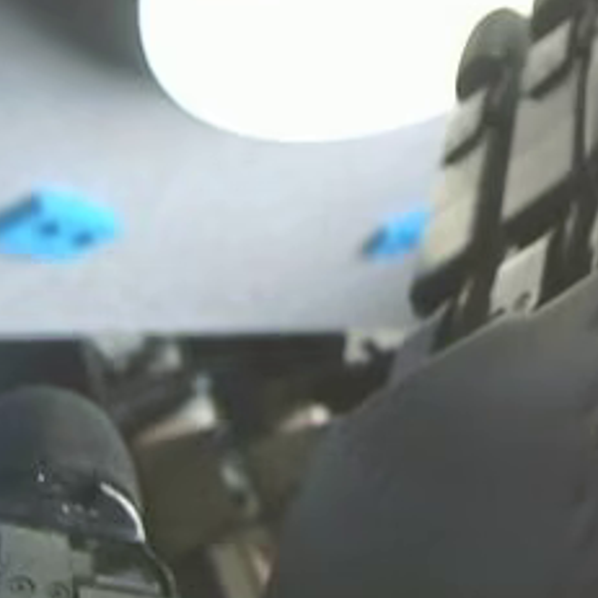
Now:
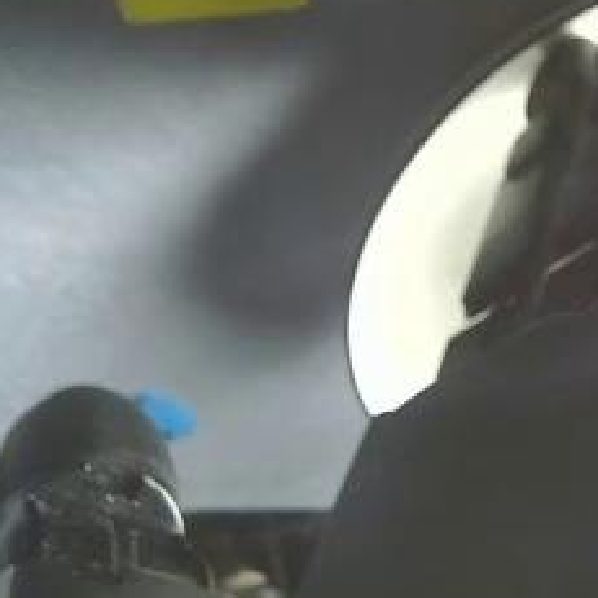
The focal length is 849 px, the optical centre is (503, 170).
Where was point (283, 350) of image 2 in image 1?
[150, 118]
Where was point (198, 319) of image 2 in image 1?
[11, 73]
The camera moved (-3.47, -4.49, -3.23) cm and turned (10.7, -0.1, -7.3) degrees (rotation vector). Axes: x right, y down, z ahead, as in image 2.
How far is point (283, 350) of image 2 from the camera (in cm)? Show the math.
In image 1: (150, 118)
Lens distortion: small
Corrected for the turn = (150, 118) rotated by (-10.7, 0.1, 7.3) degrees = (151, 232)
Shift in x = 151 - 283 = -132 px
Pixels from centre = 151 - 503 = -352 px
Depth = (focal length × move right - pixels from centre × move ahead) / shift = (849 × (-3.47) - (-352) × (-3.23)) / (-132) = (-2946.03 - 1136.96) / (-132) = -4082.99 / (-132) = 30.9 cm
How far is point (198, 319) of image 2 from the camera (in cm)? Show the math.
In image 1: (11, 73)
Lens distortion: small
Corrected for the turn = (11, 73) rotated by (-10.7, 0.1, 7.3) degrees = (24, 171)
Shift in x = 24 - 198 = -174 px
Pixels from centre = 24 - 503 = -479 px
Depth = (focal length × move right - pixels from centre × move ahead) / shift = (849 × (-3.47) - (-479) × (-3.23)) / (-174) = (-2946.03 - 1547.17) / (-174) = -4493.2 / (-174) = 25.8 cm
